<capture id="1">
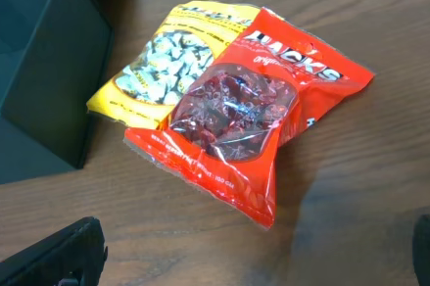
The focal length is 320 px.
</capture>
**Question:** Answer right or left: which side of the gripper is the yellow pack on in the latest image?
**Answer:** left

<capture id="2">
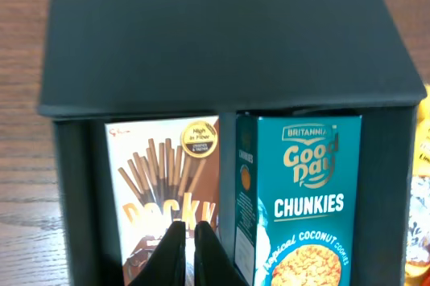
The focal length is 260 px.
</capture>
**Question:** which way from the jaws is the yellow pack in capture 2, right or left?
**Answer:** right

